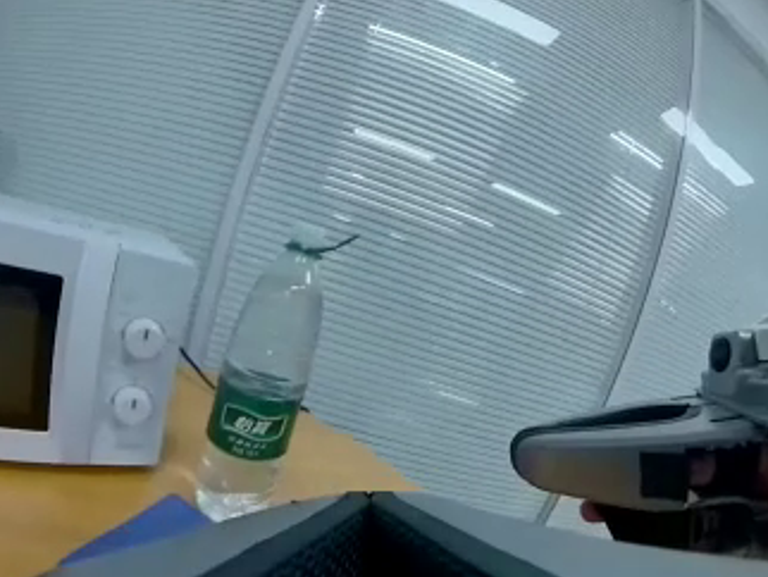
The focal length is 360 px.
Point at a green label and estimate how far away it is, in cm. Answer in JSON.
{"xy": [249, 427], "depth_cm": 32.9}
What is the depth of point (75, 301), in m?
0.277
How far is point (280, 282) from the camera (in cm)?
32.8
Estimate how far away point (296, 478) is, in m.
0.481
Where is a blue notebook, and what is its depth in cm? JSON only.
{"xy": [170, 516], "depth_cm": 32.7}
